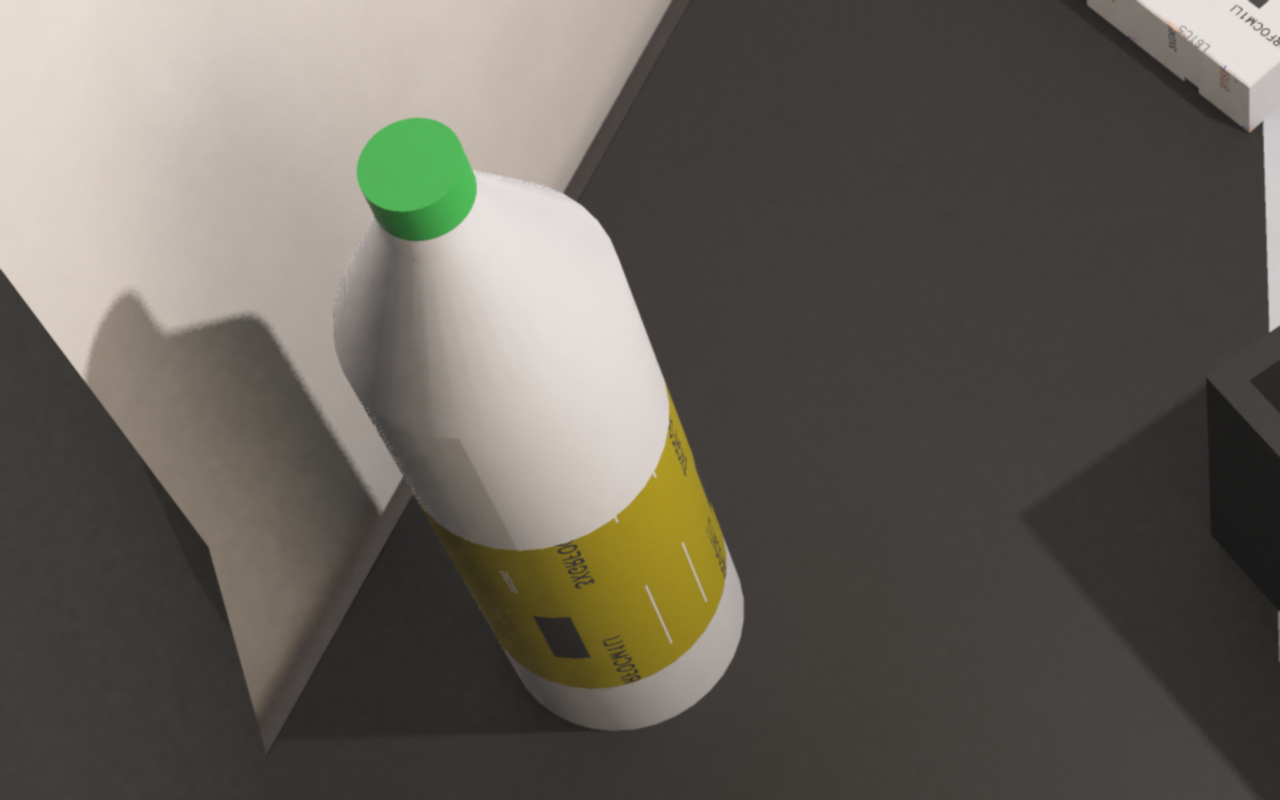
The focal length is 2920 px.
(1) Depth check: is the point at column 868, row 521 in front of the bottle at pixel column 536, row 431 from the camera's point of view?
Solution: nope
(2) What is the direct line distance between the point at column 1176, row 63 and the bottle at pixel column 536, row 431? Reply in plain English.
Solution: Going straight from the point at column 1176, row 63 to the bottle at pixel column 536, row 431 covers 38.6 cm.
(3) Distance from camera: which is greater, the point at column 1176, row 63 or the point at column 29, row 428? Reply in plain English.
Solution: Between the point at column 1176, row 63 and the point at column 29, row 428, the object deeper in the scene is the point at column 1176, row 63.
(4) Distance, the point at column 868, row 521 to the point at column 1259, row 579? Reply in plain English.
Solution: The segment joining the point at column 868, row 521 and the point at column 1259, row 579 has a length of 14.2 cm.
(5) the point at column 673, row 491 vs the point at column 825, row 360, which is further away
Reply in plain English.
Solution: From the camera's viewpoint, the farther of the point at column 673, row 491 and the point at column 825, row 360 is the point at column 825, row 360.
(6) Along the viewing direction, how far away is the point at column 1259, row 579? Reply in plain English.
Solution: Looking through the camera, the point at column 1259, row 579 is about 101.6 cm away.
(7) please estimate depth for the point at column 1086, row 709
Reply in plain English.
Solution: The camera sees the point at column 1086, row 709 at a depth of 101.5 cm.
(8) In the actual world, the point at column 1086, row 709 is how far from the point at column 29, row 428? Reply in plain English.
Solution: Going straight from the point at column 1086, row 709 to the point at column 29, row 428 covers 40.5 cm.
